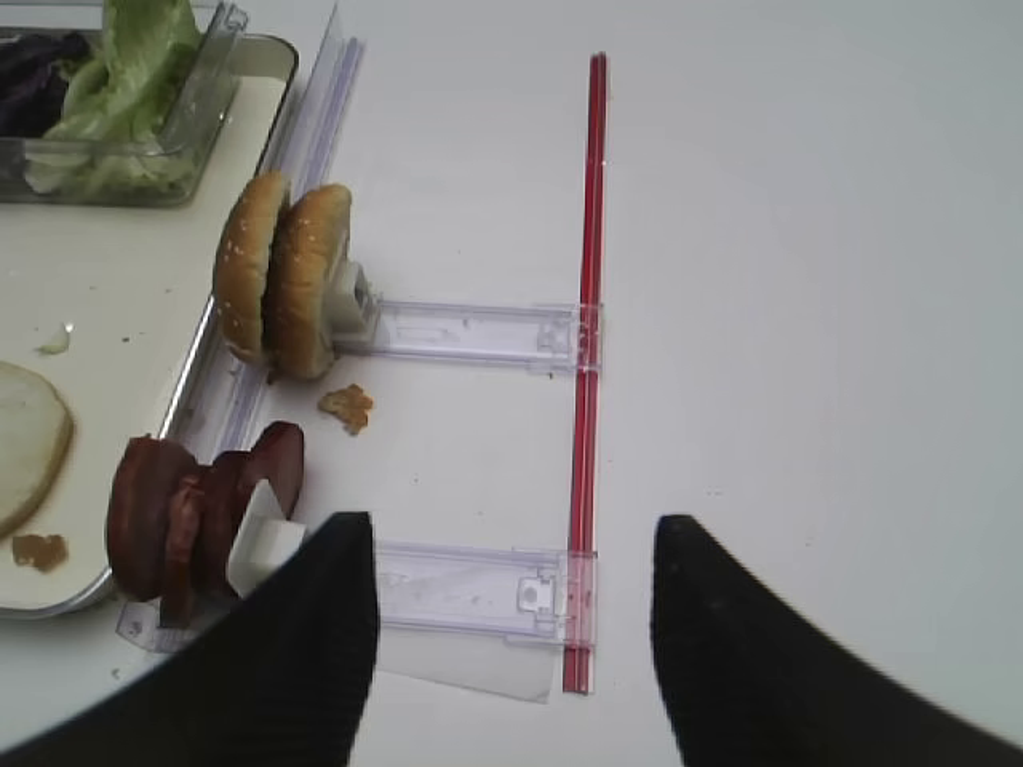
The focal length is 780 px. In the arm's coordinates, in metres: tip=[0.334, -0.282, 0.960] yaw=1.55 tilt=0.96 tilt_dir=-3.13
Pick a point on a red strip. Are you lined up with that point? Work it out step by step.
Red strip: at (584, 459)
Spot straight below the gripper: (535, 755)
Gap right in the picture: about 0.024 m
Gap up in the picture: about 0.121 m
Picture right, in the arm's axes = (cos(yaw), sin(yaw)) = (cos(1.55), sin(1.55)) = (0.021, 1.000)
Picture up, in the arm's axes = (-sin(yaw), cos(yaw)) = (-1.000, 0.021)
Move = gap right * picture right + gap up * picture up = 0.024 * (0.021, 1.000) + 0.121 * (-1.000, 0.021) = (-0.120, 0.027) m
Goal = tip + move = (0.334, -0.282) + (-0.120, 0.027) = (0.214, -0.255) m
Length of the move = sqrt((-0.120)^2 + 0.027^2) = 0.123 m
Lined up (within 0.02 m)? 0.123 >= 0.02, so no
